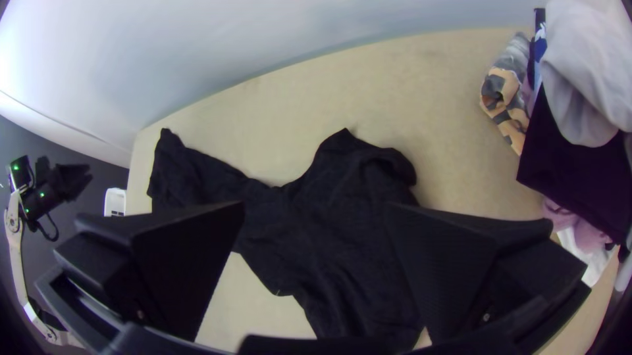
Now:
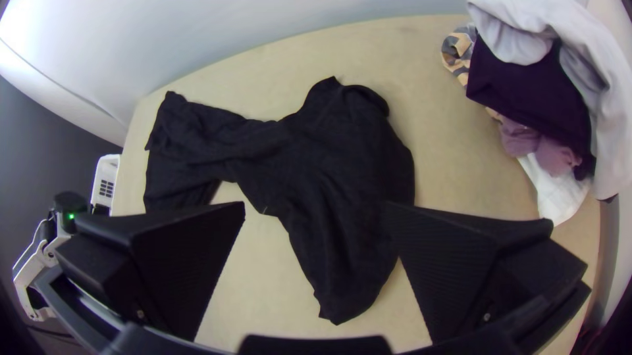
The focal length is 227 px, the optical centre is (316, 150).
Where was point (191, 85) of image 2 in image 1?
[186, 123]
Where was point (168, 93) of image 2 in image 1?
[163, 130]
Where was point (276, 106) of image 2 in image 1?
[279, 163]
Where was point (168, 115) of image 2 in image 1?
[165, 159]
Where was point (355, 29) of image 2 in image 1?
[367, 54]
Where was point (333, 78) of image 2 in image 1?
[345, 131]
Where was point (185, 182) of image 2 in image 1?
hidden
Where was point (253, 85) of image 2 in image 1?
[250, 132]
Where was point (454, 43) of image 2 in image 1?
[500, 88]
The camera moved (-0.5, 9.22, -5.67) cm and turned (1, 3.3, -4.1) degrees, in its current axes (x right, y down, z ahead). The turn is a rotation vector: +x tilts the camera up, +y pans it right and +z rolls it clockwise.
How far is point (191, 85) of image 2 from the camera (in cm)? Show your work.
In image 1: (186, 123)
Lens distortion: too large to triangulate
Estimated depth ≈ 50.7 cm
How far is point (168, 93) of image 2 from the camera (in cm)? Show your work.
In image 1: (163, 130)
Lens distortion: too large to triangulate
Estimated depth ≈ 54.2 cm
